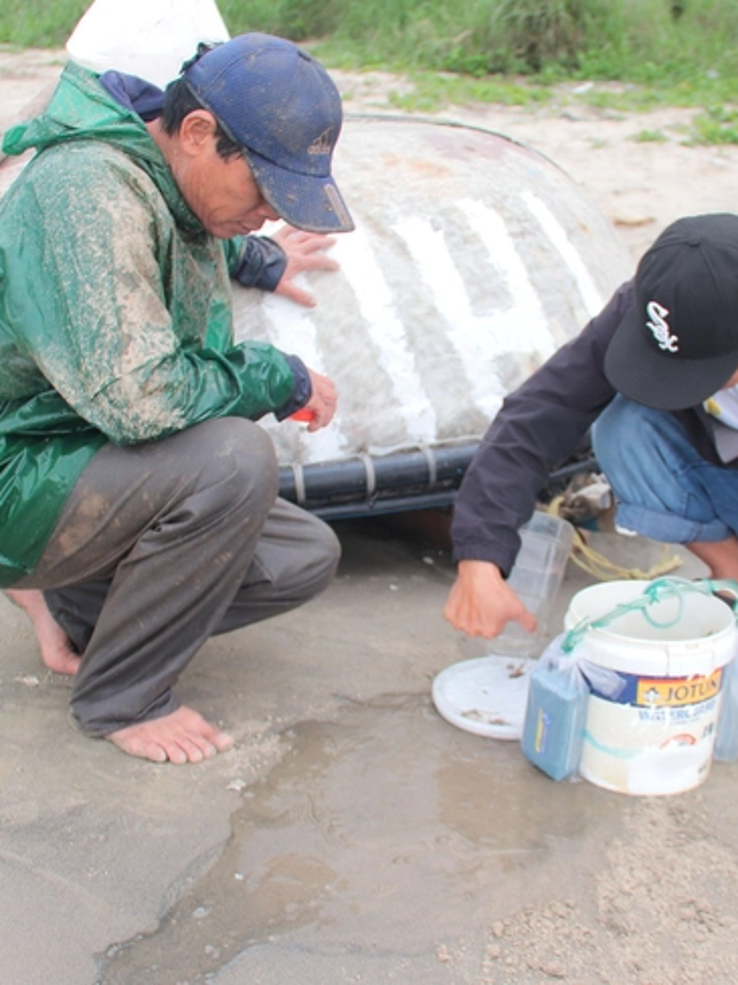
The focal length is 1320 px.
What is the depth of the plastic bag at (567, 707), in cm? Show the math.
Endpoints: (587, 659), (531, 763)
Actual size ~ 19.5 cm
Size in the image = sqrt((587 - 531)**2 + (763 - 659)**2) = 118 px
Depth = focal length * actual size / size in the image = 1320 * 19.5 / 118 = 218.1 cm
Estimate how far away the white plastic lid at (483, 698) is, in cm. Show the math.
Endpoints: (431, 696), (527, 696)
Actual size ~ 18.1 cm
Size in the image = 527 - 431 = 96 px
Depth = focal length * actual size / size in the image = 1320 * 18.1 / 96 = 248.9 cm
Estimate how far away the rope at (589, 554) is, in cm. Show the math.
Endpoints: (546, 505), (674, 571)
Actual size ~ 33.6 cm
Size in the image = sqrt((674 - 546)**2 + (571 - 505)**2) = 144 px
Depth = focal length * actual size / size in the image = 1320 * 33.6 / 144 = 308.0 cm
